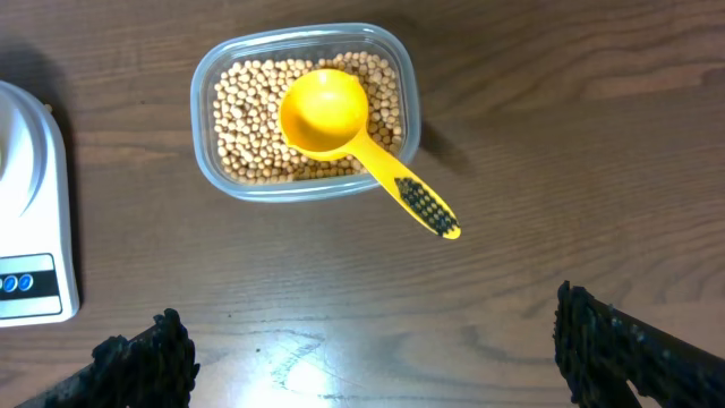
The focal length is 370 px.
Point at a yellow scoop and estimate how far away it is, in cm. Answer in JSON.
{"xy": [323, 109], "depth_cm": 26.9}
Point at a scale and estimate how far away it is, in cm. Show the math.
Location: (39, 290)
Endpoints: (39, 103), (39, 323)
Span in the image = 323 - 103 = 220 px
Physical span: about 19.4 cm
Depth = focal length * physical span / span in the image = 370 * 19.4 / 220 = 32.6 cm
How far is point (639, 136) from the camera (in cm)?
31.5
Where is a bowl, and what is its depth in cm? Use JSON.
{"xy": [313, 43], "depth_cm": 26.5}
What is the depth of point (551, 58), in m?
0.322
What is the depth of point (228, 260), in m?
0.328
